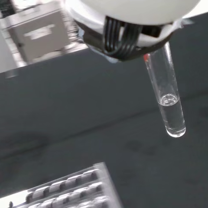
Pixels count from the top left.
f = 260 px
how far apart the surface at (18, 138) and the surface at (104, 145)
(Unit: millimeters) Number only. 186
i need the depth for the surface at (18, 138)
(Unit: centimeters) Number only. 56
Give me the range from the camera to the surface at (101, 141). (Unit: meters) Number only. 0.52
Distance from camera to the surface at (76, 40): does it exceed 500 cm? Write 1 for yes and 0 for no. 0
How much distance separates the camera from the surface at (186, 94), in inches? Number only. 23
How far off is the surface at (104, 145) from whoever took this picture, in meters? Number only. 0.51
